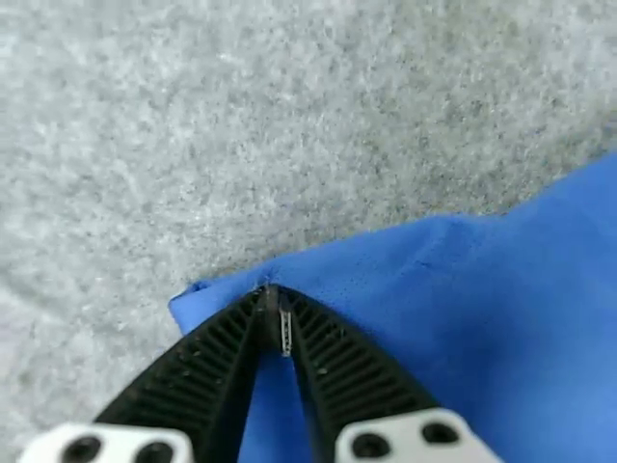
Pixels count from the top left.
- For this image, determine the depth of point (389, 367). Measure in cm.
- 9 cm.
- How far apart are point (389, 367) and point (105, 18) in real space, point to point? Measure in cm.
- 11 cm.
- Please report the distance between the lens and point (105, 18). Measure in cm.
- 12 cm.
